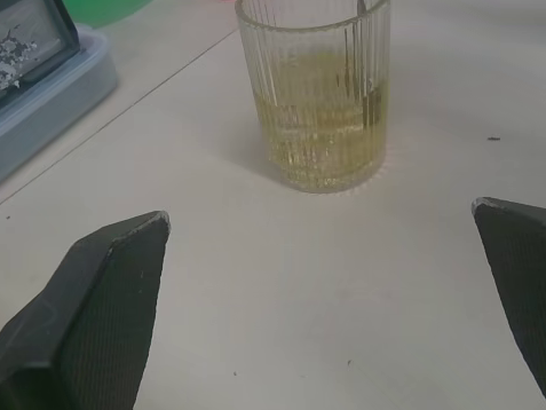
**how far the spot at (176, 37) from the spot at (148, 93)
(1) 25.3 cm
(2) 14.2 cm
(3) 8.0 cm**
3

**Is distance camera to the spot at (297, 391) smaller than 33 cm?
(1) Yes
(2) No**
1

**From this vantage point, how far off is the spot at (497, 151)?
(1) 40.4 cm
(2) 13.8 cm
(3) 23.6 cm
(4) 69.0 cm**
3

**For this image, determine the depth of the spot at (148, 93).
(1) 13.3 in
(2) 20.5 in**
1

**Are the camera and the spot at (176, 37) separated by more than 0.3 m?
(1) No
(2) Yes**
2

